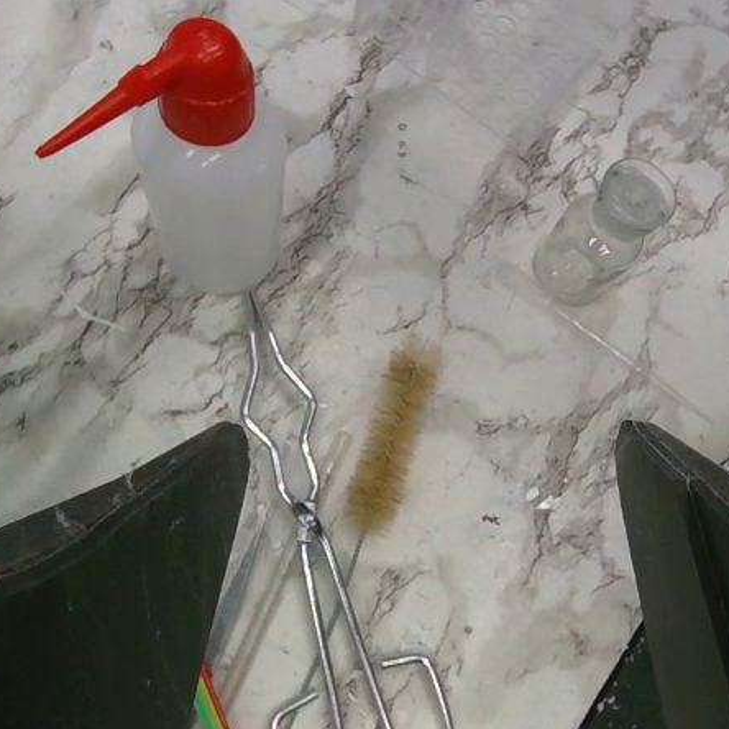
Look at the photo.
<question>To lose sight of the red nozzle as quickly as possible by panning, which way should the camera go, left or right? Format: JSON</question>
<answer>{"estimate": "right"}</answer>
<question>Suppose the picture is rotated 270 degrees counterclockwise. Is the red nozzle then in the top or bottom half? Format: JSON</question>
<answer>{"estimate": "top"}</answer>
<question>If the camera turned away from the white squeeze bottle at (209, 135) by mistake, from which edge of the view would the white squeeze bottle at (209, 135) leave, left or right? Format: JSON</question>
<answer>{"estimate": "left"}</answer>
